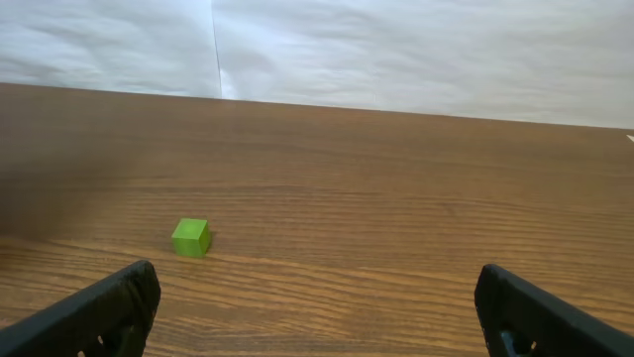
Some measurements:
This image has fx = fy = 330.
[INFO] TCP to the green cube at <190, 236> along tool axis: 17.4 centimeters
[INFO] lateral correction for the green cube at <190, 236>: Left
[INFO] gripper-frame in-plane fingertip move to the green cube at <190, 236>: 12.4 centimeters left and 12.0 centimeters down
